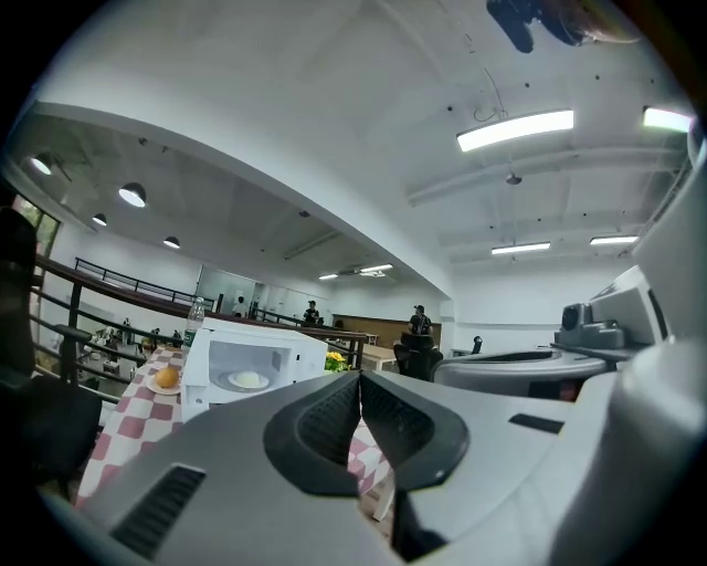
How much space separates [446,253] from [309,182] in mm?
3973

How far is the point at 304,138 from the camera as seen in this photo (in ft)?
4.663

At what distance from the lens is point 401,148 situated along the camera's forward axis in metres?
2.029

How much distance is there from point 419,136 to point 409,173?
656 millimetres

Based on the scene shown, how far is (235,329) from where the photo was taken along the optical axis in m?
0.474

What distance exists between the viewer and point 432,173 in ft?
7.573

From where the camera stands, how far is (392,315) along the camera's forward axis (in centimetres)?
525.9

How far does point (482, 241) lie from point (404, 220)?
2.106 metres

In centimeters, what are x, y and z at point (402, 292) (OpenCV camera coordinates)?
(149.4, 21.2, 525.1)

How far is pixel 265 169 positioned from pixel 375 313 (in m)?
5.036

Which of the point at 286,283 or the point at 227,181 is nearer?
the point at 227,181

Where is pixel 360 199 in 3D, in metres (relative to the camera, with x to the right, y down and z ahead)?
(0.057, -1.096, 1.977)

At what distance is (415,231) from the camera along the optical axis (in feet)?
9.837

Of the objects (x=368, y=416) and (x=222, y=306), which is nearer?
(x=368, y=416)

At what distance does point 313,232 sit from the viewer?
4092mm

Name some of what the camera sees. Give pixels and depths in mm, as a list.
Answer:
- plate [235, 384]: 454 mm

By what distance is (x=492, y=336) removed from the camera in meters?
3.546

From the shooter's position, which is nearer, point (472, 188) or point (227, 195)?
point (472, 188)
